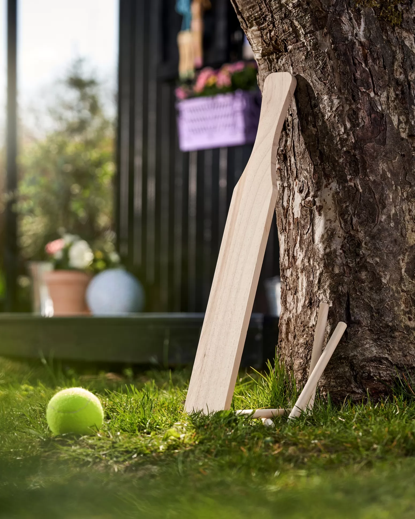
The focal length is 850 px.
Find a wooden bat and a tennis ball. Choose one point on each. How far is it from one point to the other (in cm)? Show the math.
Wooden bat: pixel (239, 259), depth ≈ 111.6 cm
Tennis ball: pixel (74, 412), depth ≈ 104.6 cm
Offset across the image ≈ 28.0 cm
Depth offset = 111.6 − 104.6 = 7.0 cm
Distance = √(offset across the image² + depth offset²) = √(28.0² + 7.0²) = 28.9 cm
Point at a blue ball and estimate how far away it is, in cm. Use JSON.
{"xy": [114, 293], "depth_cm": 220.7}
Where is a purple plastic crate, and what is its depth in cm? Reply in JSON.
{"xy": [218, 120], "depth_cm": 215.2}
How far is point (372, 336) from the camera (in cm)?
110.7
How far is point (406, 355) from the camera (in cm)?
110.2
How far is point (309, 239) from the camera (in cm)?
114.2
